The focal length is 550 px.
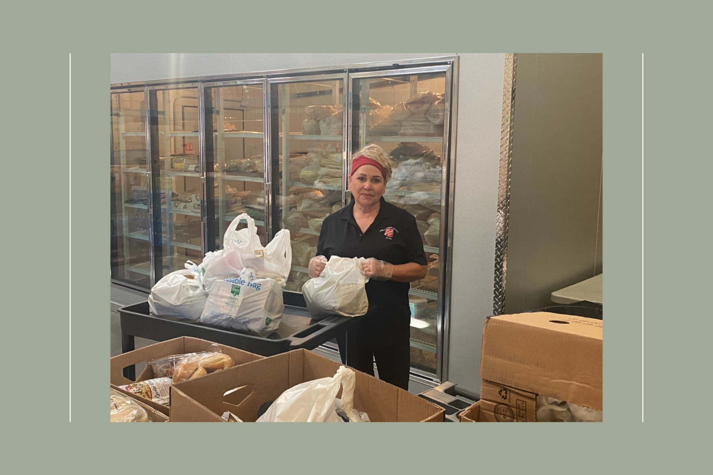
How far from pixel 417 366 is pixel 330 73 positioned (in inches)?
54.3

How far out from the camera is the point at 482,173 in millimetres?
2268

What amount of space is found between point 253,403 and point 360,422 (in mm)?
353

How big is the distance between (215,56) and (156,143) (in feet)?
1.53

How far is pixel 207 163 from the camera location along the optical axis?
2596mm

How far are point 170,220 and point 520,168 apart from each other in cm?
148

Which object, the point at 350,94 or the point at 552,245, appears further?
the point at 350,94

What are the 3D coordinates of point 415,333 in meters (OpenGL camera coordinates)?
(0.25, -0.41, -2.33)

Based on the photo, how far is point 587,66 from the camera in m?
1.86

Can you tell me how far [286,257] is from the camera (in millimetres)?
2068

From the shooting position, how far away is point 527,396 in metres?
1.57

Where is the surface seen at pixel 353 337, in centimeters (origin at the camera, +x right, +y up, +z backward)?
(-1, -38, -209)

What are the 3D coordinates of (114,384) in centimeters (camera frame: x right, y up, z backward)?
(-82, -50, -186)

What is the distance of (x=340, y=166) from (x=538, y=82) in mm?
1076

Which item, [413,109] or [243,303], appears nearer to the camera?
[243,303]

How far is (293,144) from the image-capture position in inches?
114

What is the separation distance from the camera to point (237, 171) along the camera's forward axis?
2.74 m

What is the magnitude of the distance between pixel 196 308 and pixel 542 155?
1429 mm

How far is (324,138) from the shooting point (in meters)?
2.80

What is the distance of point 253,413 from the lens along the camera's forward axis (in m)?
1.70

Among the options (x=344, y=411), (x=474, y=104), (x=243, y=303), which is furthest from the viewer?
(x=474, y=104)

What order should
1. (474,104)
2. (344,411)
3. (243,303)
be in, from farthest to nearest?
(474,104) → (243,303) → (344,411)
